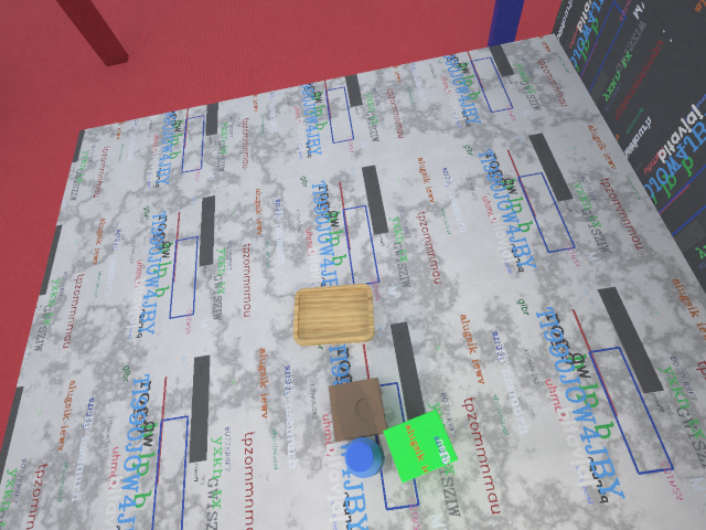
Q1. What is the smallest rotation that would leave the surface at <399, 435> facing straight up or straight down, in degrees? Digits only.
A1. 0

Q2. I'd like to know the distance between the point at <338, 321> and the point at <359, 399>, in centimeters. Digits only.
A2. 12

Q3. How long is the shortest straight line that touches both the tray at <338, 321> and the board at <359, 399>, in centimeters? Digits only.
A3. 6

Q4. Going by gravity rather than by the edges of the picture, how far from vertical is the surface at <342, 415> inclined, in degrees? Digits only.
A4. 90

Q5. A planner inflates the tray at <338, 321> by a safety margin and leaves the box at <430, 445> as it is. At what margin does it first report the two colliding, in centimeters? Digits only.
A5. 14

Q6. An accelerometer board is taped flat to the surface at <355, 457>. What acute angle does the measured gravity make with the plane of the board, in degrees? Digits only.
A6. 90

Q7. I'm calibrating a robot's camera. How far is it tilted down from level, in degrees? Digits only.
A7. 63

